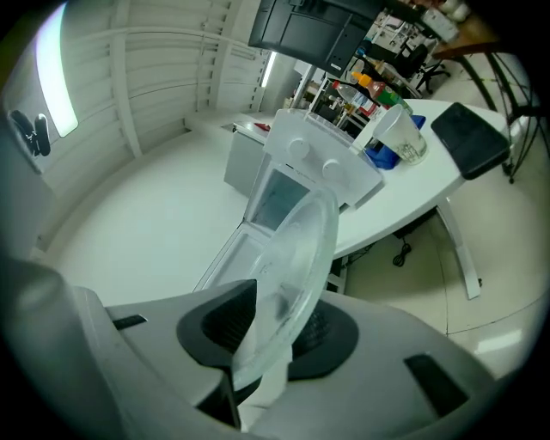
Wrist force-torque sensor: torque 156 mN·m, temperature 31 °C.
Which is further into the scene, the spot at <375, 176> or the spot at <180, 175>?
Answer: spot at <180, 175>
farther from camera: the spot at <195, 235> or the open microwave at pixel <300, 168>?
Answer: spot at <195, 235>
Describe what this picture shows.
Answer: A gripper holds a clear glass plate near a white appliance with its door open, beside a white table with various items on it, in a bright room.
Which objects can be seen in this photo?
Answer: A gripper, a glass plate, a white appliance with two knobs, a table, a cup, bottles, a dark flat object and a monitor are in view.
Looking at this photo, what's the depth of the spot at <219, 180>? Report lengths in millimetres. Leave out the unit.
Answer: 1299
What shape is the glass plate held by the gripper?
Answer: Round and flat
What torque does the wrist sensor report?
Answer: The wrist sensor reports a torque of 156 mN·m.
